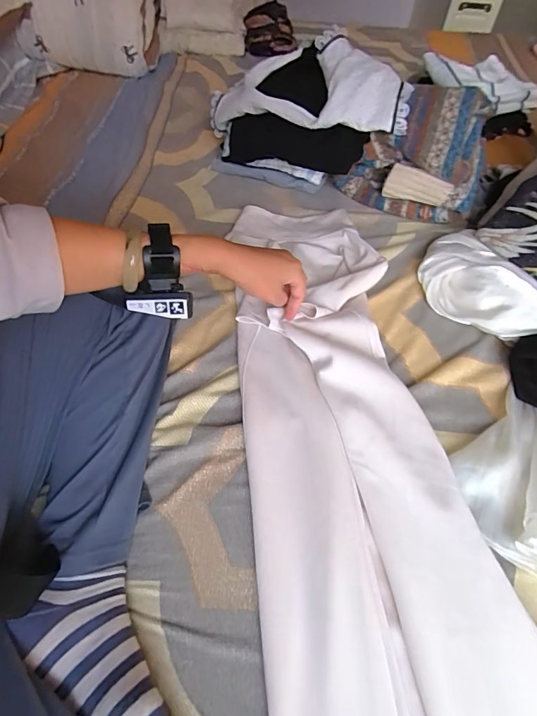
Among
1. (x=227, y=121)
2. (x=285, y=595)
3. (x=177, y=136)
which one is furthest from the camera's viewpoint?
(x=177, y=136)

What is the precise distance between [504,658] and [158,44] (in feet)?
4.70

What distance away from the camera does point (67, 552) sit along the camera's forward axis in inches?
15.79

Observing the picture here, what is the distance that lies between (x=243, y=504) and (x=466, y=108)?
710mm

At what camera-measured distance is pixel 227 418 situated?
1.661 feet

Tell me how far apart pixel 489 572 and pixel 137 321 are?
0.44 m

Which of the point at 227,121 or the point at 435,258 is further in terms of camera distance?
the point at 227,121

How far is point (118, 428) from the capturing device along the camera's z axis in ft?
1.47

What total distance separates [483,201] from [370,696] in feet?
2.50

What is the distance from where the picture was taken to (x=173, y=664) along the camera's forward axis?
0.38 metres

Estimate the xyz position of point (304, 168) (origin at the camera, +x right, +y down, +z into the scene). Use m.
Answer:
(0.069, -0.359, 0.744)

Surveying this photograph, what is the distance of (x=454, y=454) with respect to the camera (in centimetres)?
47.5

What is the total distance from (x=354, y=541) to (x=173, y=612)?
0.19m

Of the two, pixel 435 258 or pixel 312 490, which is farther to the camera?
pixel 435 258

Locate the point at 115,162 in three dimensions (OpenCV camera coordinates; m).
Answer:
(-0.343, -0.441, 0.896)

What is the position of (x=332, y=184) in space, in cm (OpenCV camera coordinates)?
(12.5, -34.0, 77.1)

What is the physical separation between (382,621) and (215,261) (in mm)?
377

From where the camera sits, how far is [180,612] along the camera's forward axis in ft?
1.32

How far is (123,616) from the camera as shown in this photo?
0.40 metres

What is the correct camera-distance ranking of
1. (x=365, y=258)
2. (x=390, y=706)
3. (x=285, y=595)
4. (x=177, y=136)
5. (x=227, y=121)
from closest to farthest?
1. (x=390, y=706)
2. (x=285, y=595)
3. (x=365, y=258)
4. (x=227, y=121)
5. (x=177, y=136)

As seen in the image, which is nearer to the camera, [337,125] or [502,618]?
[502,618]

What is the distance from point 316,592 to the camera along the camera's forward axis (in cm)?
39.9

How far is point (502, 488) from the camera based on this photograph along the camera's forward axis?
449 mm
